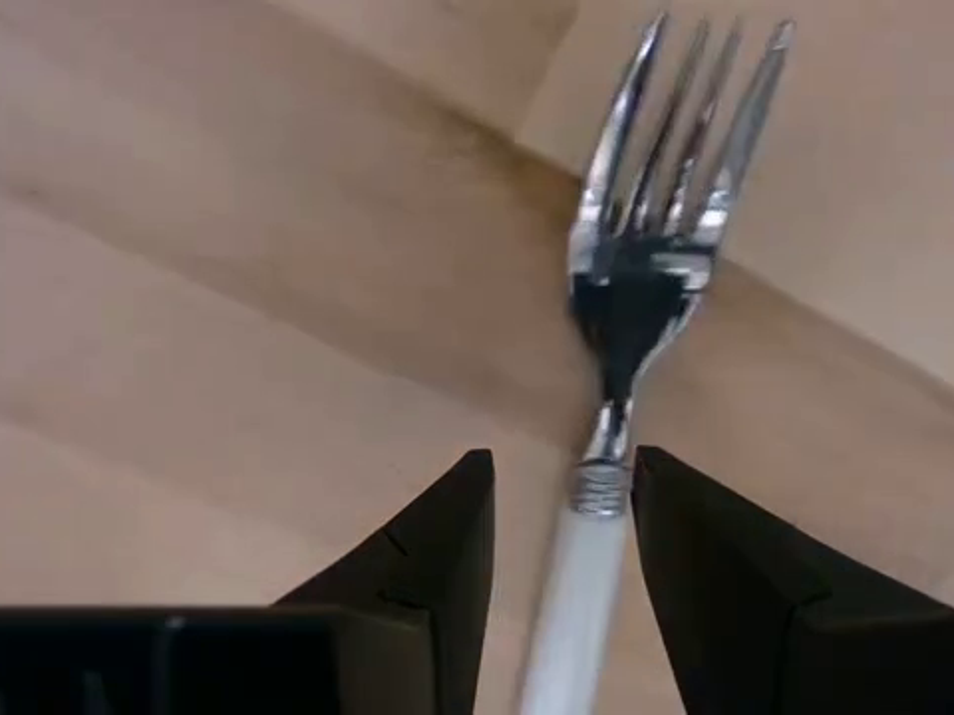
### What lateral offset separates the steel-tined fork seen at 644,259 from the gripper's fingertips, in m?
right: 0.011

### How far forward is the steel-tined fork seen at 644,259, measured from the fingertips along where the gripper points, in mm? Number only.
7

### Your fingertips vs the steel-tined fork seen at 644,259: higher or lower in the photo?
lower

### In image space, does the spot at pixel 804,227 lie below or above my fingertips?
above

